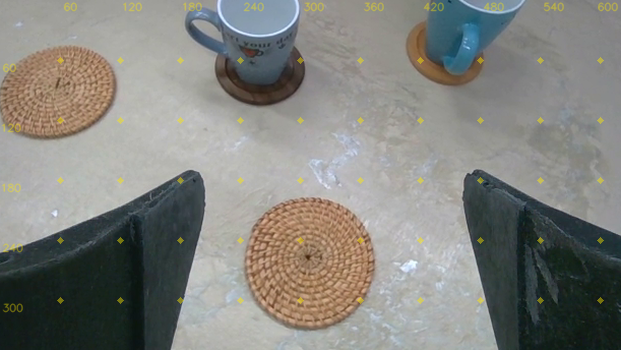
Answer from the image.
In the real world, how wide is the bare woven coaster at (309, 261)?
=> I'd put it at 4.2 inches.
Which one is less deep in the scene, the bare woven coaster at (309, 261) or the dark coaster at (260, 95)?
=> The nearer one is the bare woven coaster.
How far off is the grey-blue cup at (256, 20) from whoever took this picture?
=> Its depth is about 15.8 inches.
